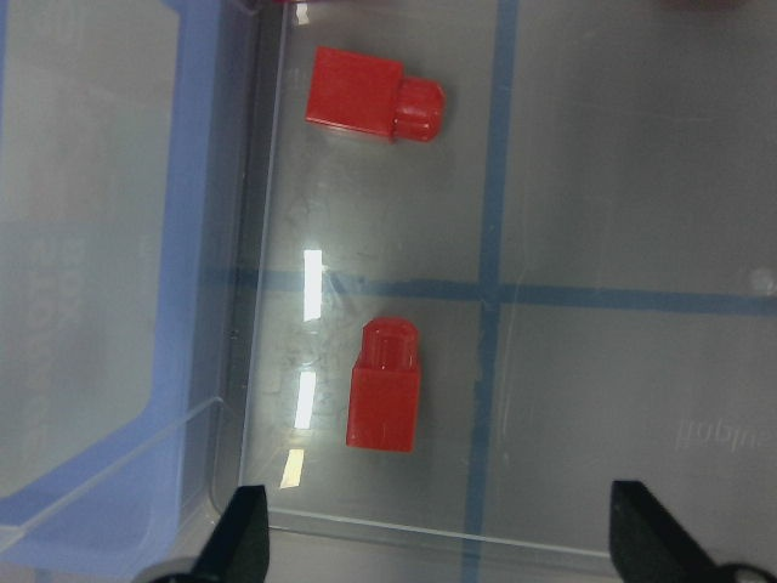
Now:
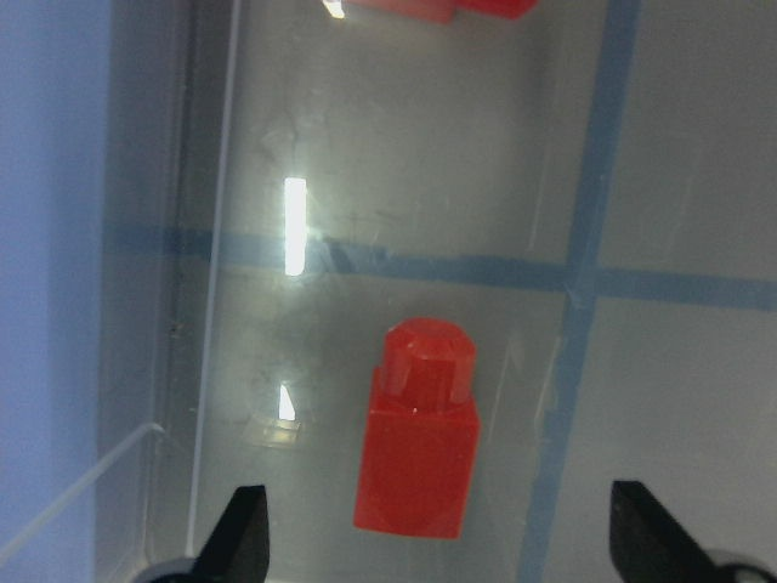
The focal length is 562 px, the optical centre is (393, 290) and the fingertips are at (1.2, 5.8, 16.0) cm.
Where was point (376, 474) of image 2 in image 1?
[359, 409]
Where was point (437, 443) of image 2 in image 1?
[395, 389]
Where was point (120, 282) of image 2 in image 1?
[204, 300]
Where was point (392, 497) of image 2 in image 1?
[369, 424]
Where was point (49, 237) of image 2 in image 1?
[168, 271]
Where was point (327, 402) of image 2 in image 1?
[330, 376]
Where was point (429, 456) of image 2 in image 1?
[390, 397]
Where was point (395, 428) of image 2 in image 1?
[369, 379]
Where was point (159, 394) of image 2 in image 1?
[222, 376]
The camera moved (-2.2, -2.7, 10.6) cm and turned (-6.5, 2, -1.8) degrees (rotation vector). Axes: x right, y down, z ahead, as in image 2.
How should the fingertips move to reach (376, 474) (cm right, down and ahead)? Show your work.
Same point in image 1: (359, 409)
Lens distortion: small
Without the rotation = (359, 409) rotated by (6.5, -2, 1.8) degrees = (337, 343)
Parallax in y = 343 - 474 = -131 px
Pixels from centre = 343 - 290 = 53 px
Depth = (focal length · move down - pixels from centre · move ahead) / parallax = (562 · (-2.7) - 53 · 10.6) / (-131) = (-1517.4 - 561.8) / (-131) = -2079.2 / (-131) = 15.9 cm
Right of the camera = (x - centre x) · depth / focal length = (376 - 393) · 15.9 / 562 = -0.5 cm
Down from the camera = (y - centre y) · depth / focal length = (474 - 290) · 15.9 / 562 = 5.2 cm
Offset = (right, down, depth) - fingertips = (-0.5, 5.2, 15.9) - (1.2, 5.8, 16.0) = (-1.7, -0.6, -0.1) cm
Between the fingers? yes
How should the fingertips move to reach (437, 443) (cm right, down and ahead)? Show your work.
Same point in image 1: (395, 389)
Lens distortion: small
Without the rotation = (395, 389) rotated by (6.5, -2, 1.8) degrees = (373, 324)
Parallax in y = 324 - 443 = -119 px
Pixels from centre = 324 - 290 = 34 px
Depth = (focal length · move down - pixels from centre · move ahead) / parallax = (562 · (-2.7) - 34 · 10.6) / (-119) = (-1517.4 - 360.4) / (-119) = -1877.8 / (-119) = 15.8 cm
Right of the camera = (x - centre x) · depth / focal length = (437 - 393) · 15.8 / 562 = 1.2 cm
Down from the camera = (y - centre y) · depth / focal length = (443 - 290) · 15.8 / 562 = 4.3 cm
Offset = (right, down, depth) - fingertips = (1.2, 4.3, 15.8) - (1.2, 5.8, 16.0) = (0.0, -1.5, -0.2) cm
Between the fingers? maybe
